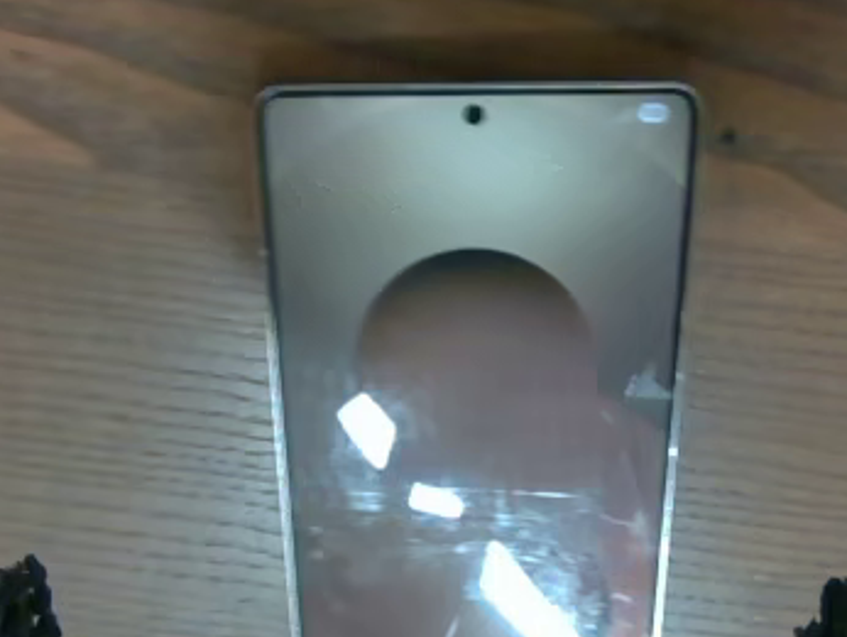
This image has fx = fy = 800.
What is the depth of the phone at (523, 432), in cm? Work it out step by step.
Real span ≈ 7.7 cm
Endpoints: (277, 432), (676, 432)
Span in pixels = 676 - 277 = 399 px
Distance from the camera = focal length · real span / span in pixels = 800 · 7.7 / 399 = 15.4 cm
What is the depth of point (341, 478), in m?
0.158
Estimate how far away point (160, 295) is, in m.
0.157
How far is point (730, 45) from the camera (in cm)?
14.1
